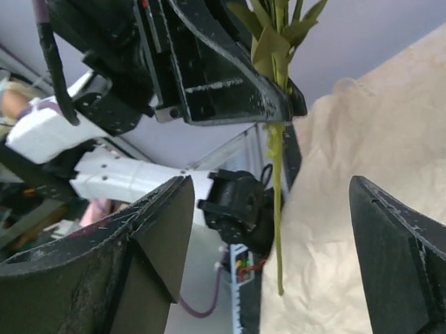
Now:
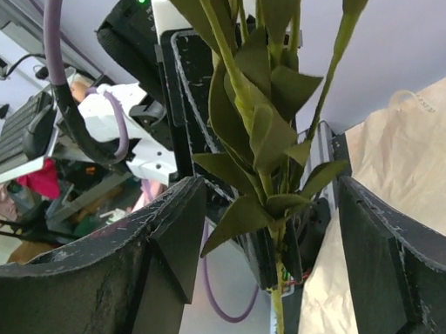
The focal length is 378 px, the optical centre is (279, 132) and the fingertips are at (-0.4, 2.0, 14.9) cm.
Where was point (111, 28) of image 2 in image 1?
out of view
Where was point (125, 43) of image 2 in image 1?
[78, 10]
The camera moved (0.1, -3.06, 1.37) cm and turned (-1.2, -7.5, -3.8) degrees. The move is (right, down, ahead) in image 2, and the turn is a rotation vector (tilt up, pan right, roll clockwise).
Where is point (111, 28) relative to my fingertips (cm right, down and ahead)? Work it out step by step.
Same point in image 1: out of view, so can't triangulate
Estimated depth ≈ 25.1 cm
Right of the camera = (x - centre x) × depth / focal length = (111 - 279) × 25.1 / 378 = -11.2 cm
Down from the camera = (y - centre y) × depth / focal length = (28 - 132) × 25.1 / 378 = -6.9 cm
Offset = (right, down, depth) - fingertips = (-11.2, -6.9, 25.1) - (-0.4, 2.0, 14.9) = (-10.8, -8.9, 10.2) cm
Between the fingers? no
